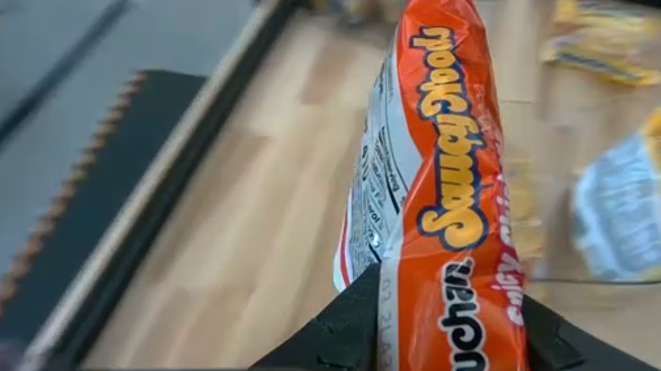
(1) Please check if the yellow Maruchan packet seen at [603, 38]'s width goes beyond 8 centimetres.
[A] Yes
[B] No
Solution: [A] Yes
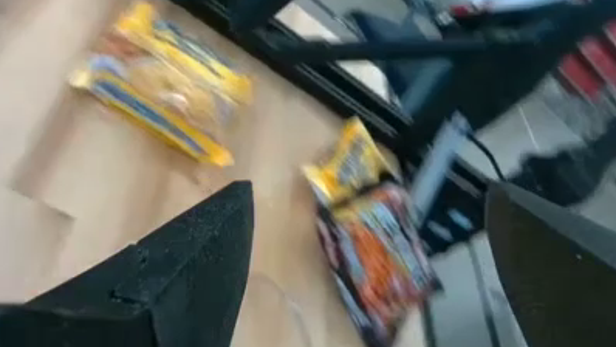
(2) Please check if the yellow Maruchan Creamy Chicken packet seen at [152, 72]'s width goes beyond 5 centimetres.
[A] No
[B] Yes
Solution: [B] Yes
